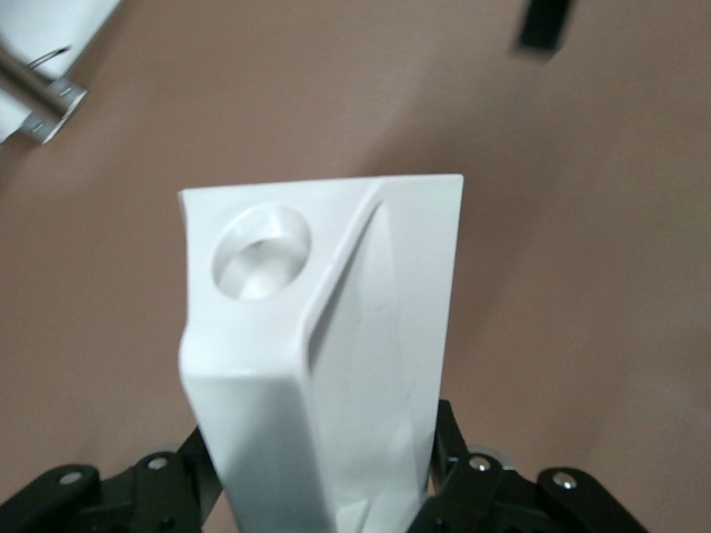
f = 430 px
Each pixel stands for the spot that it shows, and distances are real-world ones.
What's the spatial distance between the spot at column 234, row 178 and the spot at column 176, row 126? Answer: 104 mm
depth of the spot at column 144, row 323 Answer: 535 mm
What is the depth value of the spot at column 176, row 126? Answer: 560 mm
